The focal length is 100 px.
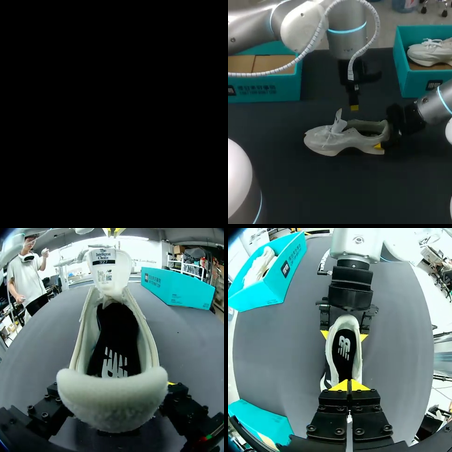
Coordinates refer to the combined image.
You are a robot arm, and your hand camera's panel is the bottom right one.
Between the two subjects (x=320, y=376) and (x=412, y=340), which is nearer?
(x=320, y=376)

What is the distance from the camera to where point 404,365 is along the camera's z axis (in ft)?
0.959

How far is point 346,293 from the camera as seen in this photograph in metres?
0.120

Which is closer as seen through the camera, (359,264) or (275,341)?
(359,264)

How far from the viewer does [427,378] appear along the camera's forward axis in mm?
291

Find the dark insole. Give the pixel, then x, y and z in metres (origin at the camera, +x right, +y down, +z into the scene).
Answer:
(346, 347), at (0.017, 0.018, 0.250)

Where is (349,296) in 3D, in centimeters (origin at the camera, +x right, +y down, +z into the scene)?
(1.1, -5.8, 12.1)

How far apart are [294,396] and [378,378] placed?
0.279 metres

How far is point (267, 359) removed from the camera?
26.7cm

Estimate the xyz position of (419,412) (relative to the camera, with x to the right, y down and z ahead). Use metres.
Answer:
(0.389, 0.369, 0.266)

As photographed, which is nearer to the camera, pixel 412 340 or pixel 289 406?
pixel 289 406

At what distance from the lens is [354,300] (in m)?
0.124

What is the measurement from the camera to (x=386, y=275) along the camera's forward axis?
1.126 ft

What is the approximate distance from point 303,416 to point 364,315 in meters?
0.369

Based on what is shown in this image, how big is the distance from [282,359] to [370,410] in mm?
297

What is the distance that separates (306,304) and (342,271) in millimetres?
206

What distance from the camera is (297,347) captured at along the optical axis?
280 mm

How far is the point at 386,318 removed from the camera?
1.019 ft
